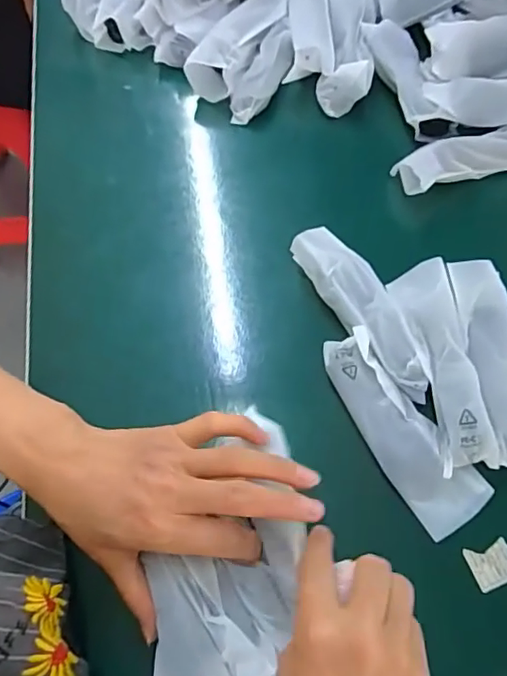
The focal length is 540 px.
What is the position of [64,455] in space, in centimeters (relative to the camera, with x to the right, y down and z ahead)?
(-10.4, 6.6, 30.7)

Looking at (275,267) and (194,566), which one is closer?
(194,566)

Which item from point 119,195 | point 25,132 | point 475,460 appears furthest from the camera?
point 25,132

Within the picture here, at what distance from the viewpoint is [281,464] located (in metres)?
0.305

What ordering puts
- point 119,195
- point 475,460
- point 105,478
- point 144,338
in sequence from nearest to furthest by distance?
1. point 105,478
2. point 475,460
3. point 144,338
4. point 119,195

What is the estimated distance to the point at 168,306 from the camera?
17.44 inches

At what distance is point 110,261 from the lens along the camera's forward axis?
46.8 cm

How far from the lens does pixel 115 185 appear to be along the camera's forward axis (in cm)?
49.7

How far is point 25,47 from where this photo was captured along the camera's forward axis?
2.883ft

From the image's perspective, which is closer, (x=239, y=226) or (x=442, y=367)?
(x=442, y=367)

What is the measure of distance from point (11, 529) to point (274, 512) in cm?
15.2

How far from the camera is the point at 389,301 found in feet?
1.300

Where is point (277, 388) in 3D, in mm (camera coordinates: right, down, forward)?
(19, 40, 414)

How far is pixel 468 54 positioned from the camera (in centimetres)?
47.1

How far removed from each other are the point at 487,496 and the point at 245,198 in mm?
310

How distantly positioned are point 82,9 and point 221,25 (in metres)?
0.152

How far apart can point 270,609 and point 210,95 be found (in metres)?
0.444

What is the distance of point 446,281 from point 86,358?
0.276 m

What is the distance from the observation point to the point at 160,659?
293mm

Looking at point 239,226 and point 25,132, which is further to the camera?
point 25,132

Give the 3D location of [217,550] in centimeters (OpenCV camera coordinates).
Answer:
(-2.0, 11.7, 29.5)

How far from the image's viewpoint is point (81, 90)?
568 millimetres

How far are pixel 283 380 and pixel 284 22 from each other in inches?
13.90
